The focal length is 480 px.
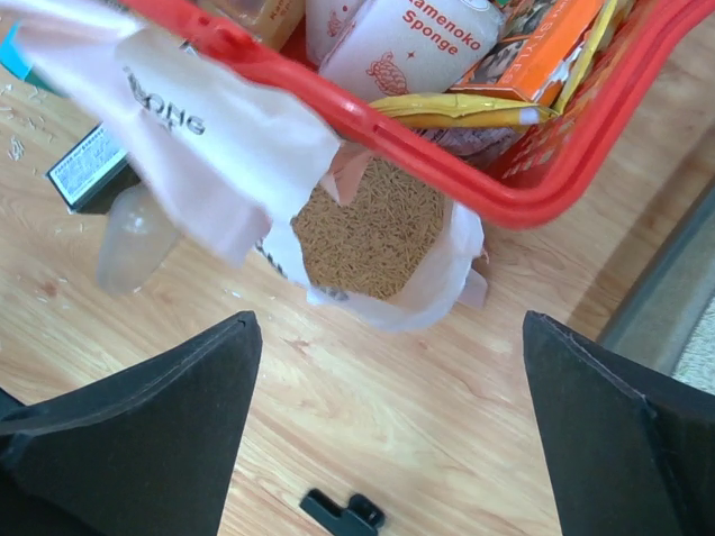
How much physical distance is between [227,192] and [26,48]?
63 millimetres

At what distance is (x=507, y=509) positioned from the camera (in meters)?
0.400

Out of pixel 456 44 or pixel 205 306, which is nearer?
pixel 456 44

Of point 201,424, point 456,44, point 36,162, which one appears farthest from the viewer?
point 36,162

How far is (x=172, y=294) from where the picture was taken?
46.8cm

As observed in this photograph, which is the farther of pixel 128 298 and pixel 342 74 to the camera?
pixel 128 298

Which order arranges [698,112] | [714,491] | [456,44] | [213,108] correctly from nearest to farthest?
[714,491] → [213,108] → [456,44] → [698,112]

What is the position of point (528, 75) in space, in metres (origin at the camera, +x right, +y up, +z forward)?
(0.086, 0.096, 0.235)

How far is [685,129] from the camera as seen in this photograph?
0.365 meters

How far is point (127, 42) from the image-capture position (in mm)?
137

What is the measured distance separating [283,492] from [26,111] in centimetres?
45.1

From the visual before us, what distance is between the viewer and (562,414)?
110mm

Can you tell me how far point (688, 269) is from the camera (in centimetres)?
29.2

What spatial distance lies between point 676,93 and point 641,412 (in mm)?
394

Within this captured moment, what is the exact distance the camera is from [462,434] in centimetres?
40.7

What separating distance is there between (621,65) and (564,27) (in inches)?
3.28

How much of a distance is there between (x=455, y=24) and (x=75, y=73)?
200mm

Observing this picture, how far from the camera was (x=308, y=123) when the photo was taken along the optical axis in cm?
16.2

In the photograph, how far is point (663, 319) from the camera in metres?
0.290

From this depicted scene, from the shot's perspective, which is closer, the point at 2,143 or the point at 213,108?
the point at 213,108

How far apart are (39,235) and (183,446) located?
495 mm

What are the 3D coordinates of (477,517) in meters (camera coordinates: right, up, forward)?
(0.103, -0.214, 0.405)

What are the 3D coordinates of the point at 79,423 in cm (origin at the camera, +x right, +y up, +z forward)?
(-3.8, -2.2, 6.9)
